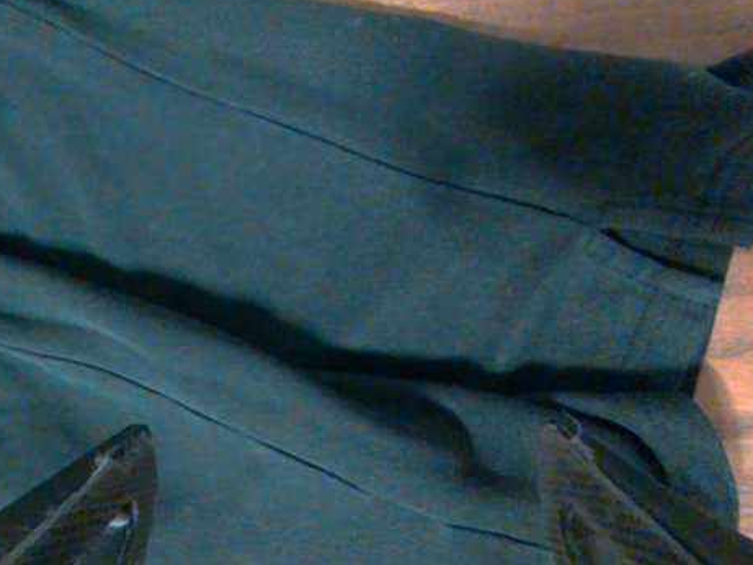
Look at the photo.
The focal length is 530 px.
Prompt: gripper pushed 8 centimetres where it points... still short of the black garment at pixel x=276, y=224?
[A] Yes
[B] No
Response: [A] Yes

Prompt: Is the black garment located on the left relative to the gripper in this image?
[A] Yes
[B] No
Response: [A] Yes

